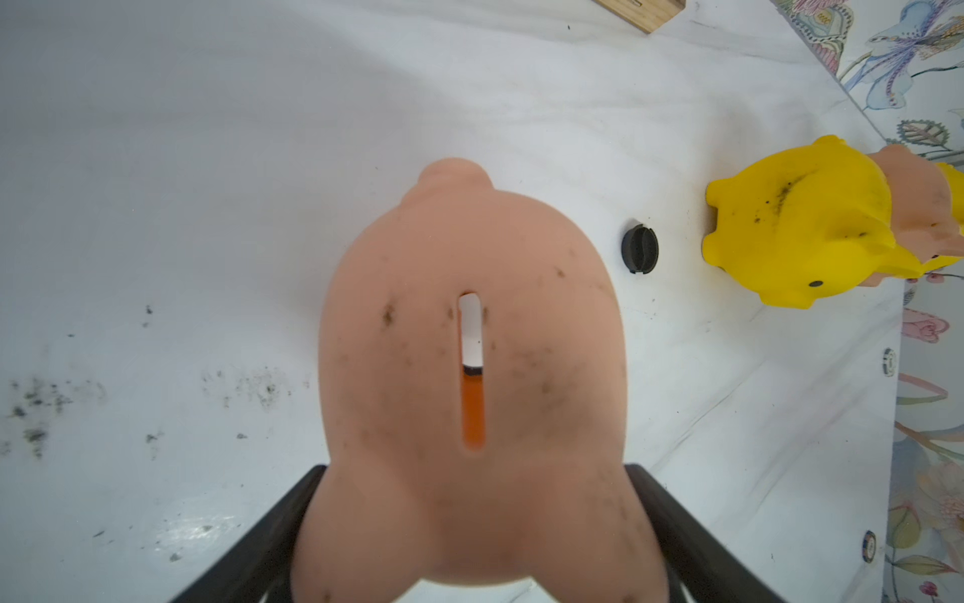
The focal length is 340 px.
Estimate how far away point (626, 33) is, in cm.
25.8
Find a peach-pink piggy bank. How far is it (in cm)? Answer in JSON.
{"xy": [493, 495], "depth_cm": 7.0}
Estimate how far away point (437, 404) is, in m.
0.070
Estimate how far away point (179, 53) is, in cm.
14.0
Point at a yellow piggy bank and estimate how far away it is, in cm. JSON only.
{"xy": [801, 237], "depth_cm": 23.2}
